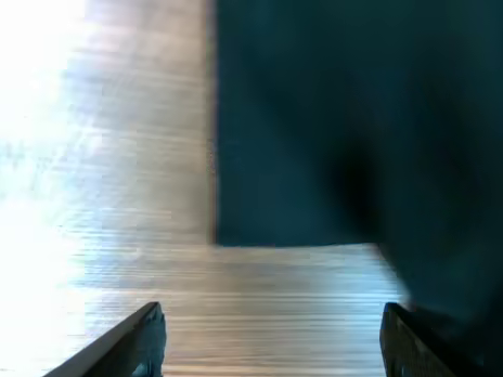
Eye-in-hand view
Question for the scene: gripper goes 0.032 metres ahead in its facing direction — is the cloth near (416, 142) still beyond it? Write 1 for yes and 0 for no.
1
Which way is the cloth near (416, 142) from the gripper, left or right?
Right, as far as I can tell.
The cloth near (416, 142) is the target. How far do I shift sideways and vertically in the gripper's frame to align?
You'd move 0.061 metres to the right and 0.027 metres up.
